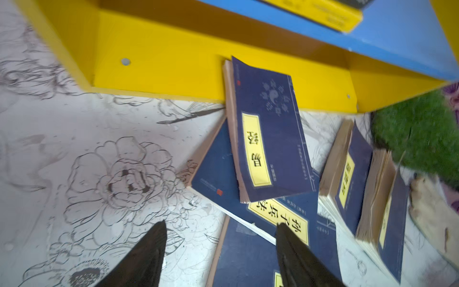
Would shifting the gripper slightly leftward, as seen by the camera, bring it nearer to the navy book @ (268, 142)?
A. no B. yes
A
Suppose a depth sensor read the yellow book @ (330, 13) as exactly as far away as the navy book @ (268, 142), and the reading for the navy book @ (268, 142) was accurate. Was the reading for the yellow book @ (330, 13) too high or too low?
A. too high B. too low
A
